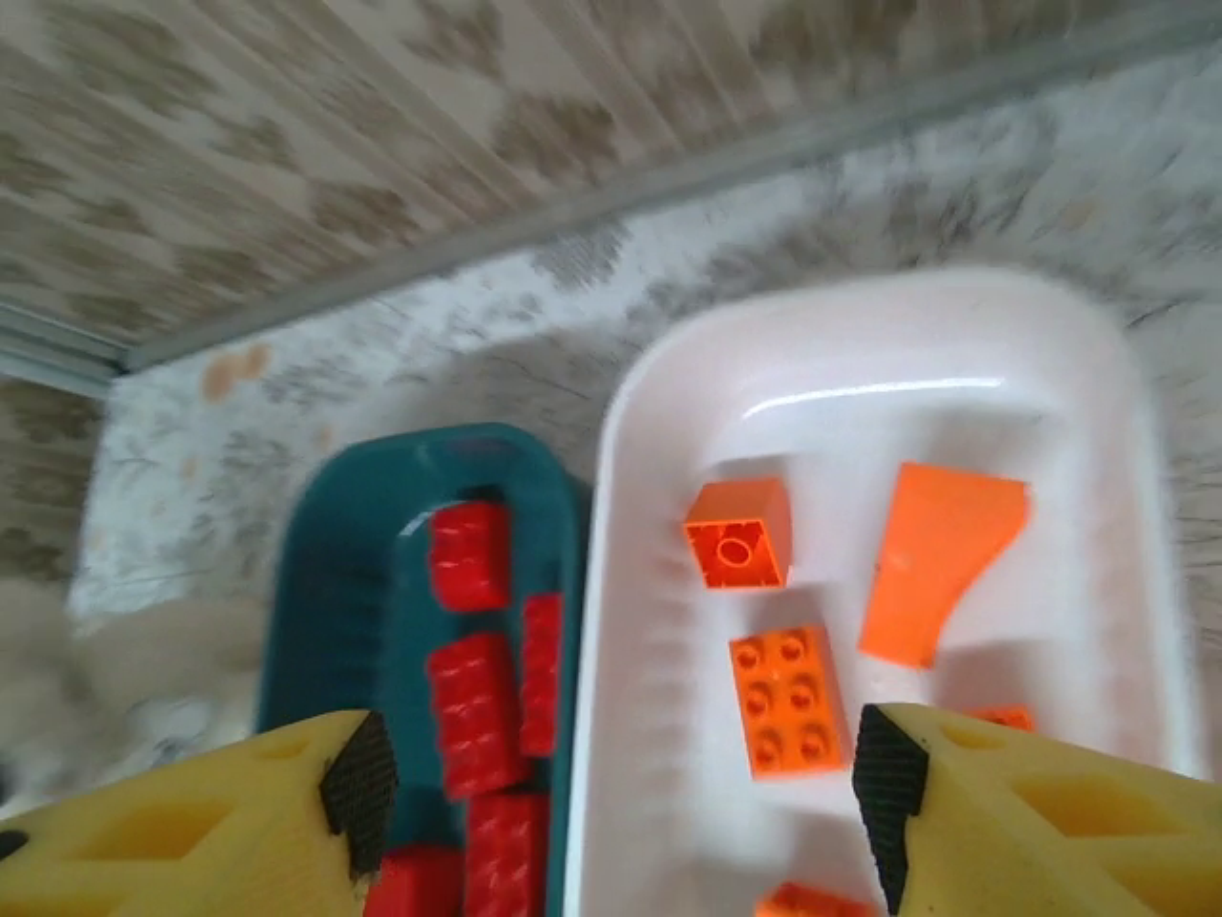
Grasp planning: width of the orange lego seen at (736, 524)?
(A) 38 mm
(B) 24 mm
A
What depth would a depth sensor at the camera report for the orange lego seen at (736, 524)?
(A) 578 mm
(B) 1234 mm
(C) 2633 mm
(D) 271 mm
D
